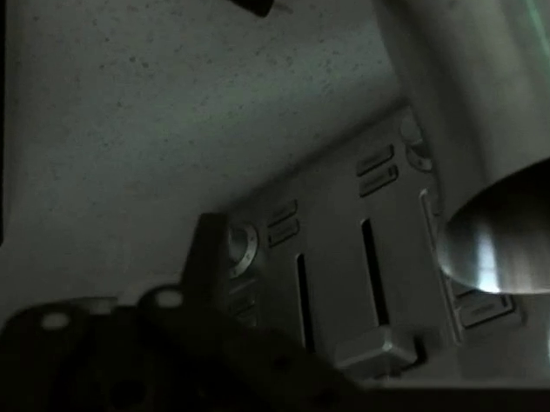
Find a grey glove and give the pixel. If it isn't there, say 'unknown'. unknown
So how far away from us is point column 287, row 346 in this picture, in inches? 3.8
